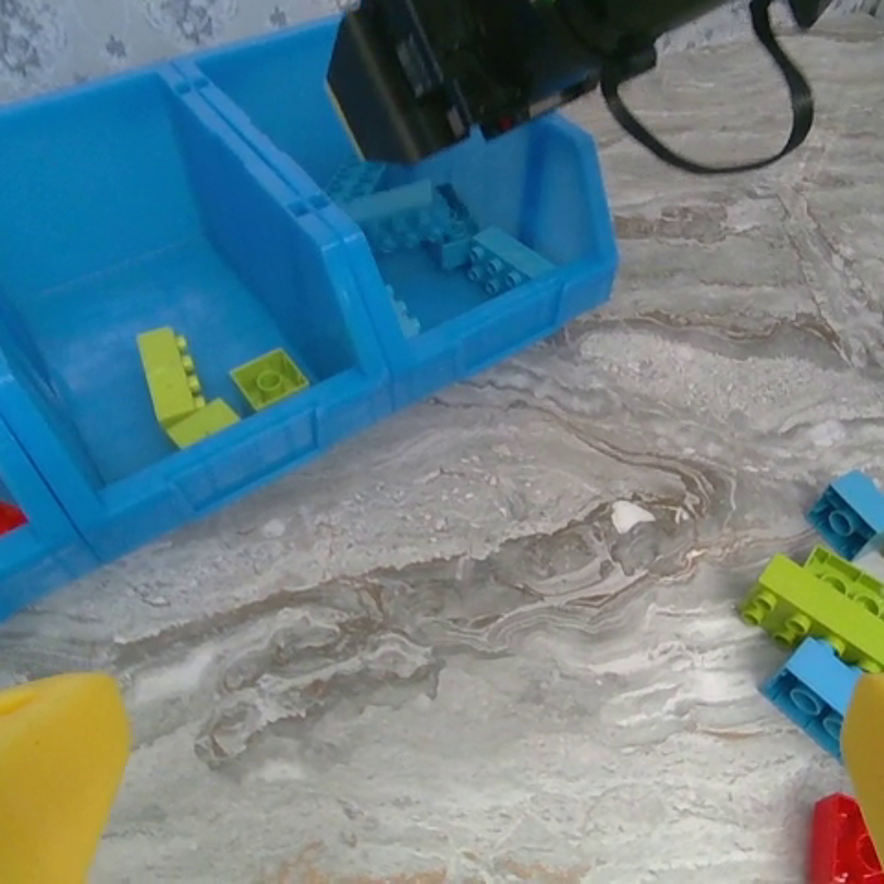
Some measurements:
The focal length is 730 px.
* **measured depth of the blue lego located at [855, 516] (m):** 0.346
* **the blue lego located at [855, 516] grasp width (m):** 0.035
